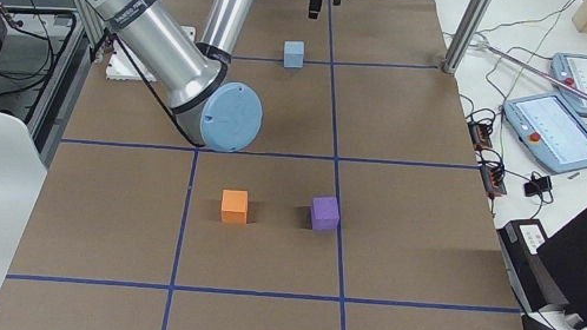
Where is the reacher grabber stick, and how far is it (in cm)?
(480, 40), 168.0 cm
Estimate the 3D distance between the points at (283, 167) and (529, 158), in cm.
79.1
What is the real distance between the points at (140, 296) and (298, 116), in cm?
68.1
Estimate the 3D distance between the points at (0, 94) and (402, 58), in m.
2.063
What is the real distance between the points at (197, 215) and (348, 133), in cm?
50.3
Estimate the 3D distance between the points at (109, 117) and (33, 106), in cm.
123.2
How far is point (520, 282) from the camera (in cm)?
111.5
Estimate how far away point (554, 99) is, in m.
1.465
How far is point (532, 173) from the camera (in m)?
1.317
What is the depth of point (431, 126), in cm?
130.0
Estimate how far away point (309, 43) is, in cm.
151.3
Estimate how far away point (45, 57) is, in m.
2.453
